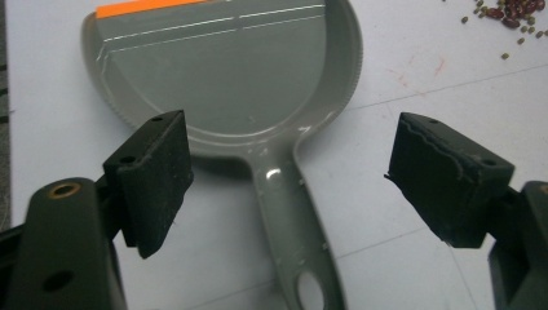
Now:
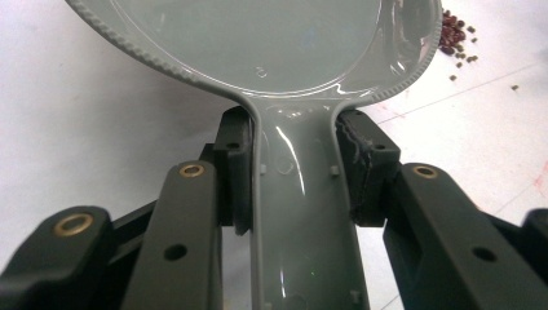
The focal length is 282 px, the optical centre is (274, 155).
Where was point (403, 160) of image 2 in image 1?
hidden
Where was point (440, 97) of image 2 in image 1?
[478, 77]
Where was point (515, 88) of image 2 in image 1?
out of view
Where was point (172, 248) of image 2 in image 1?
on the gripper
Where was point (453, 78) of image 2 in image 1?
[504, 56]
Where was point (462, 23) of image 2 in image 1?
out of view
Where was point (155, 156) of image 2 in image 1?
[187, 111]
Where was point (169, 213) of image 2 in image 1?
on the gripper
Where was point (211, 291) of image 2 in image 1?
on the gripper
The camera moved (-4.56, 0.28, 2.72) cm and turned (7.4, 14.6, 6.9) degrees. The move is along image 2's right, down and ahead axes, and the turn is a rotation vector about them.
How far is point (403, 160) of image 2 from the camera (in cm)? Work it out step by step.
Match in image 1: hidden, so can't triangulate
Estimated depth: about 19.2 cm
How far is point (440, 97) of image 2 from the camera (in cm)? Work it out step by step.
Match in image 1: (478, 77)
Lens distortion: small
Without the rotation = (478, 77) rotated by (-7.4, -14.6, -6.9) degrees = (373, 106)
Parallax in x = 373 - 440 = -67 px
Pixels from centre = 373 - 274 = 99 px
Depth = (focal length * move right - pixels from centre * move ahead) / parallax = (282 * (-4.56) - 99 * 2.72) / (-67) = (-1285.92 - 269.28) / (-67) = -1555.2 / (-67) = 23.2 cm
